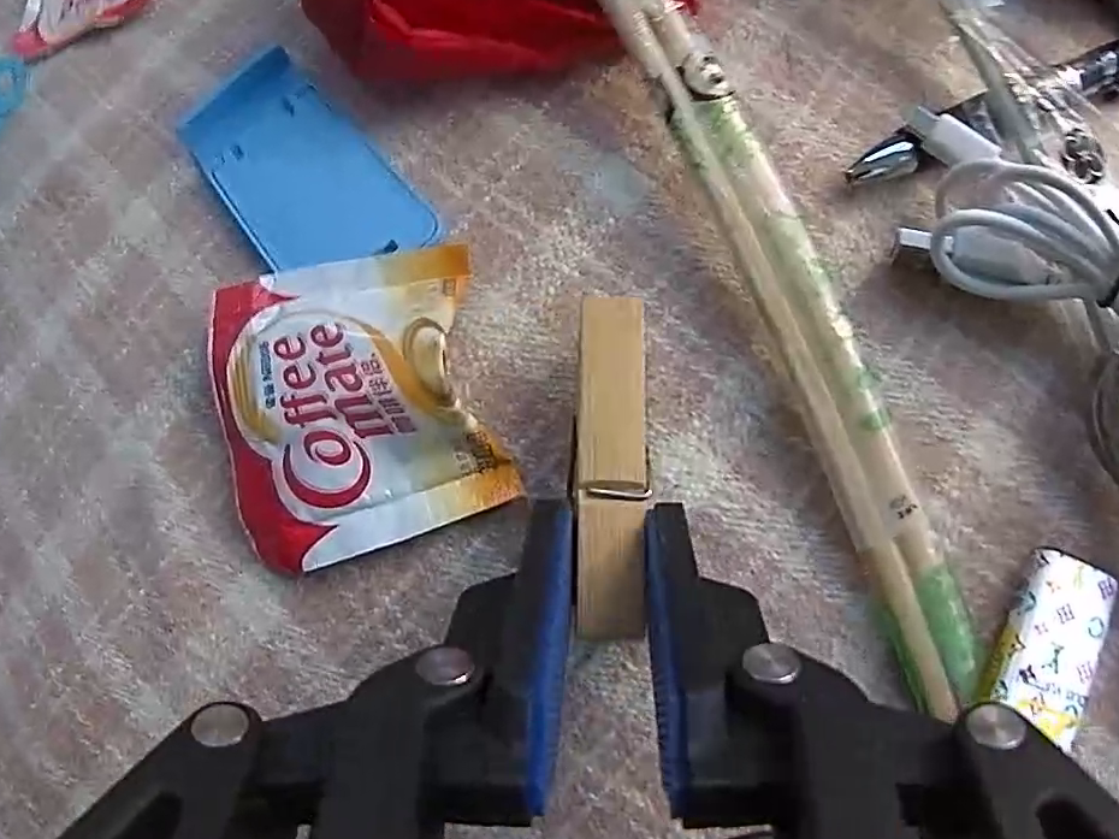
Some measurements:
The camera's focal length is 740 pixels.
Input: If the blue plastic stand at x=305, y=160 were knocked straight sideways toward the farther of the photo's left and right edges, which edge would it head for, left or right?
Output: right
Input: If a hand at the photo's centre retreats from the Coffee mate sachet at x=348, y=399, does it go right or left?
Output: right
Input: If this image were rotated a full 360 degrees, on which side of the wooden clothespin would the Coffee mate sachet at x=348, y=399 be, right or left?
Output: left
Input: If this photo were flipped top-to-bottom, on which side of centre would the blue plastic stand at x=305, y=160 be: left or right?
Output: left
